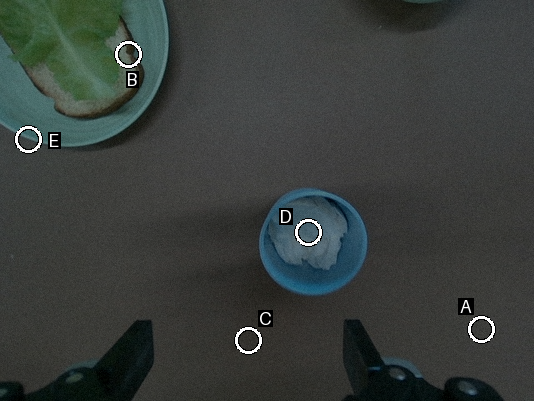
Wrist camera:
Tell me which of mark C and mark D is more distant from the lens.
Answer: Mark C
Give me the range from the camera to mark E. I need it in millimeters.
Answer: 328 mm
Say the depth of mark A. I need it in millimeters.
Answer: 356 mm
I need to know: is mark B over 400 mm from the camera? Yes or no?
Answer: No
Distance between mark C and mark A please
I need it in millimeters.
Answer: 260 mm
